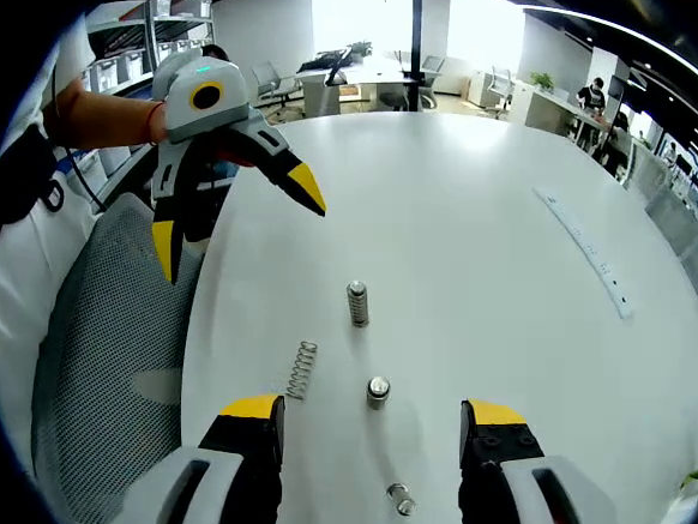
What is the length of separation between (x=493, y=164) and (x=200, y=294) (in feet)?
1.84

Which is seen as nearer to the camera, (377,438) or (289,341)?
(377,438)

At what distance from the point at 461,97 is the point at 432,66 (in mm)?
2689

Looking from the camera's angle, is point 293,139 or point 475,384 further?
point 293,139

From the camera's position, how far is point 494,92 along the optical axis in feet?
9.69

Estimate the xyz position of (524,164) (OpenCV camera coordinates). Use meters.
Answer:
(0.399, -0.235, 0.456)

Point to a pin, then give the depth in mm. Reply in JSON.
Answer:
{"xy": [398, 498], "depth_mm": 131}

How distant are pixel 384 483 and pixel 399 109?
2.73 meters

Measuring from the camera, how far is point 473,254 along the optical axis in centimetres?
28.6

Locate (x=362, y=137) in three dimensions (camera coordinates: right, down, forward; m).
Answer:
(0.027, -0.281, 0.524)

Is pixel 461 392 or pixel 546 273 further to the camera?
pixel 546 273

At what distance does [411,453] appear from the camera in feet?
0.51

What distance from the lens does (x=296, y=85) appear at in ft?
8.88

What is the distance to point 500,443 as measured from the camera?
5.8 centimetres

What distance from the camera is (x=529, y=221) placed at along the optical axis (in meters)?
0.33

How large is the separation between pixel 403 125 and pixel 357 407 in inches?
24.68

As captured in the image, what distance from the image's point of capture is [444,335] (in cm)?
22.4

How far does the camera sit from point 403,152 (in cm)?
46.3
